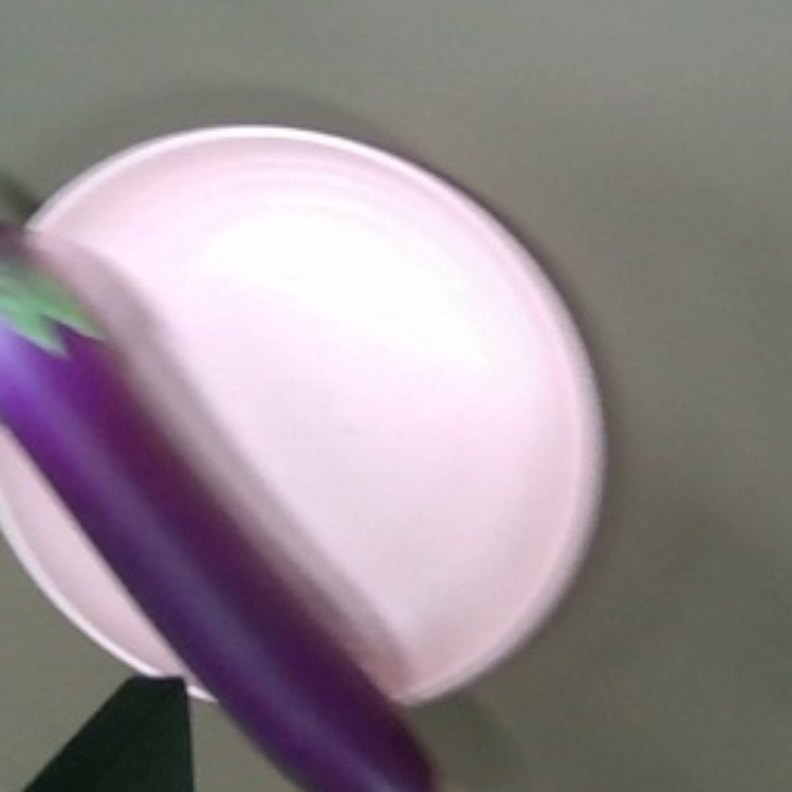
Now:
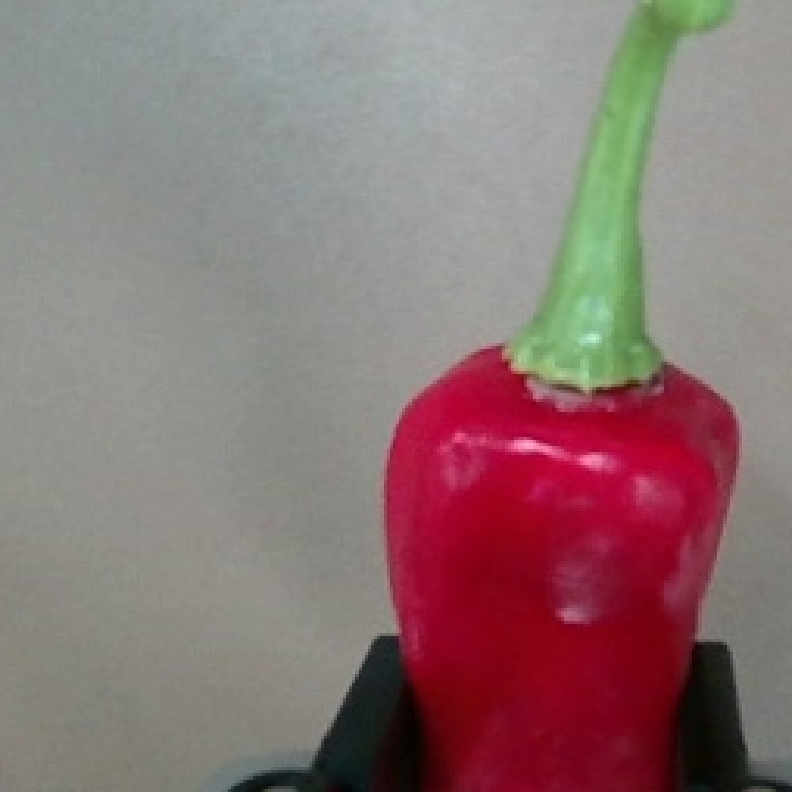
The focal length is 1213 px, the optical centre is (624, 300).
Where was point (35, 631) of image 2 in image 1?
[636, 161]
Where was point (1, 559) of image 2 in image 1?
[595, 109]
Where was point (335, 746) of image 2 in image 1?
on the gripper
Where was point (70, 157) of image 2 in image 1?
out of view
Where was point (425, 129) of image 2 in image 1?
out of view
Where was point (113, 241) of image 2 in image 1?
out of view
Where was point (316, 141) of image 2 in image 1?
out of view
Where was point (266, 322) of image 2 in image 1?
out of view
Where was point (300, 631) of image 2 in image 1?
out of view
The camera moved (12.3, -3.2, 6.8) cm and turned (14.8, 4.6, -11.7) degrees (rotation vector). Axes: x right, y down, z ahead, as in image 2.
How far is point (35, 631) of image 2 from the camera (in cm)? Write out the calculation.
Same point in image 1: (636, 161)
Lens distortion: small
With the camera's turn undone = (636, 161) rotated by (-14.8, -4.6, 11.7) degrees = (534, 469)
Parallax in x = 534 - 35 = 499 px
Pixels from centre = 534 - 624 = -90 px
Depth = (focal length × move right - pixels from centre × move ahead) / parallax = (1213 × 12.3 - (-90) × 6.8) / 499 = (14919.9 - (-612)) / 499 = 15531.9 / 499 = 31.1 cm
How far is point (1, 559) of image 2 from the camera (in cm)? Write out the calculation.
Same point in image 1: (595, 109)
Lens distortion: small
With the camera's turn undone = (595, 109) rotated by (-14.8, -4.6, 11.7) degrees = (505, 410)
Parallax in x = 505 - 1 = 504 px
Pixels from centre = 505 - 624 = -119 px
Depth = (focal length × move right - pixels from centre × move ahead) / parallax = (1213 × 12.3 - (-119) × 6.8) / 504 = (14919.9 - (-809.2)) / 504 = 15729.1 / 504 = 31.2 cm
